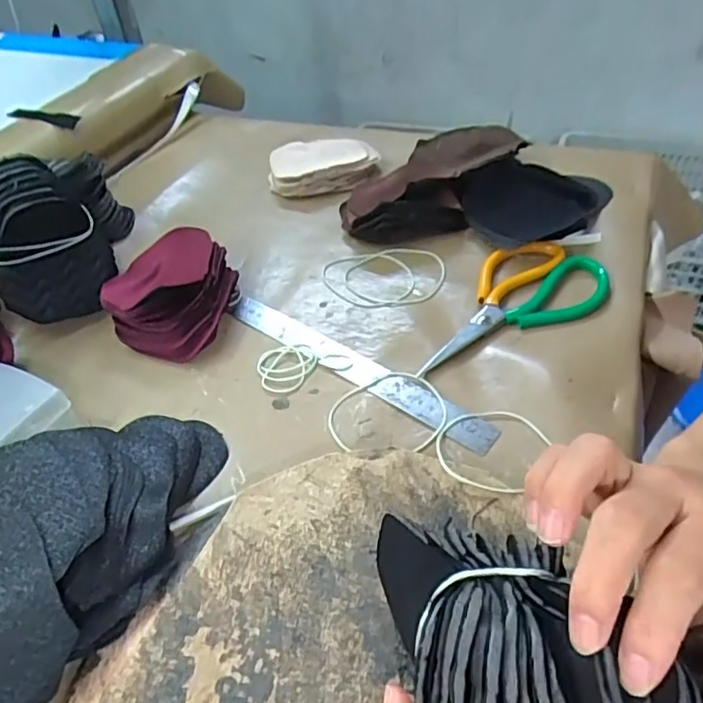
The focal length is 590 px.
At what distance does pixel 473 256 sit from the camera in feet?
1.737

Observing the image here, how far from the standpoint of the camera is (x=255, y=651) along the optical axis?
29.9 centimetres

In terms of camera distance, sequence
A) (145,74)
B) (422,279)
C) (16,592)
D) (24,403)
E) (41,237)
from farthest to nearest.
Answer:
1. (145,74)
2. (422,279)
3. (41,237)
4. (24,403)
5. (16,592)

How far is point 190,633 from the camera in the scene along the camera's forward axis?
30.7cm

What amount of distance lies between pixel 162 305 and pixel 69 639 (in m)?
0.245

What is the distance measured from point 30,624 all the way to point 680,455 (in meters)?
0.329

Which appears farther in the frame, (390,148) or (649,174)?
(390,148)

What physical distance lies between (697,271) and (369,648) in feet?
4.044

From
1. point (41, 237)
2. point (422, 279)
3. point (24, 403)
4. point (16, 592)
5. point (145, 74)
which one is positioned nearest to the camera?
point (16, 592)

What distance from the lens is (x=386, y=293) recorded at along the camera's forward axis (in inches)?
19.79

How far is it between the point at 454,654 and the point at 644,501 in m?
0.089

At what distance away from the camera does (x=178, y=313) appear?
46.0 cm

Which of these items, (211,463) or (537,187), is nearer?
(211,463)

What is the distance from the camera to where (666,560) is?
0.202 metres

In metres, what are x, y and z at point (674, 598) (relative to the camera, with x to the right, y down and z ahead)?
(0.109, 0.083, 0.198)

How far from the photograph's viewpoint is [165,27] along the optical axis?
1.313 m

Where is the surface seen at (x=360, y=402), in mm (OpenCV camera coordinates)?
(7, 37, 425)

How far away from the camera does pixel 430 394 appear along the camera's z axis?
0.422 meters

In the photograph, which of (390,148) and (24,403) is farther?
(390,148)

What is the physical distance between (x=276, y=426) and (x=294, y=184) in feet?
0.940

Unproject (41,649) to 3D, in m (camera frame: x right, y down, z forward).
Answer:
(-0.149, 0.143, 0.281)

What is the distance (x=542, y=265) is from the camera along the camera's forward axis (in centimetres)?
50.8

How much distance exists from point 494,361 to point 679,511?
0.226m
